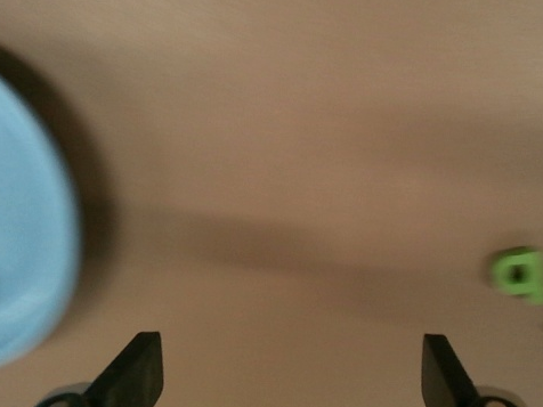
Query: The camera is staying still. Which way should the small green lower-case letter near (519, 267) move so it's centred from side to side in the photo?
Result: Left
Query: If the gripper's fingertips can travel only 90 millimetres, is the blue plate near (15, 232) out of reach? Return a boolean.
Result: True
